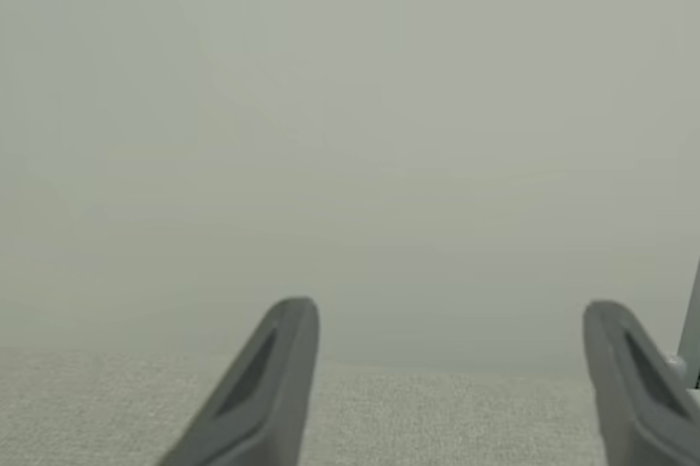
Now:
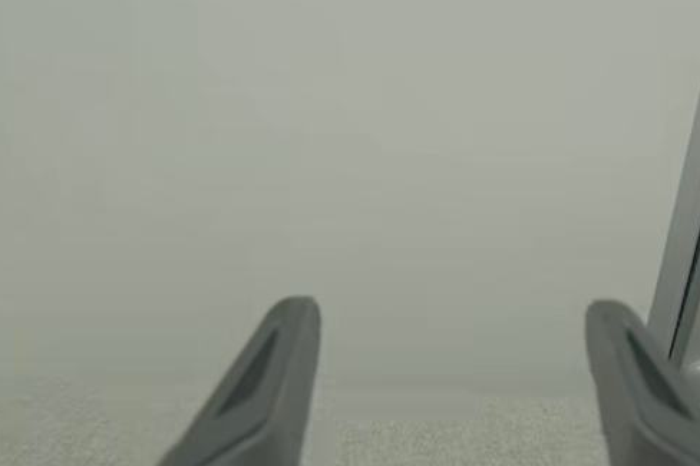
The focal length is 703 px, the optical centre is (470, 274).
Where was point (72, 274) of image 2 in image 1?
[170, 265]
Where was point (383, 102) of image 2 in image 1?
[446, 117]
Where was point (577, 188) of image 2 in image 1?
[619, 196]
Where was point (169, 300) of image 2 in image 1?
[253, 290]
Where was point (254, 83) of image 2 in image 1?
[334, 100]
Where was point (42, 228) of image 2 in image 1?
[146, 225]
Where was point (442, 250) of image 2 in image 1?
[495, 250]
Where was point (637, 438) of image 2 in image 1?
on the gripper
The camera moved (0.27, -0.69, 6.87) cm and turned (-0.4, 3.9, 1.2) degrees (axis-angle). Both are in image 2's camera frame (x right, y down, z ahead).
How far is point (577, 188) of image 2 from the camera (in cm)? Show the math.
Match in image 1: (619, 196)
Lens distortion: small
Without the rotation = (619, 196) rotated by (0.4, -3.9, -1.2) degrees = (568, 189)
Parallax in x = 568 - 577 = -9 px, too small to triangulate
Depth: about 61.7 cm
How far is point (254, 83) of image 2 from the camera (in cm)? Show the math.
Match in image 1: (334, 100)
Lens distortion: small
Without the rotation = (334, 100) rotated by (0.4, -3.9, -1.2) degrees = (280, 95)
Parallax in x = 280 - 254 = 26 px
Pixels from centre = 280 - 470 = -190 px
Depth = (focal length * move right - pixels from centre * move ahead) / parallax = (703 * 0.27 - (-190) * 6.87) / 26 = (189.81 - (-1305.3)) / 26 = 1495.11 / 26 = 57.5 cm
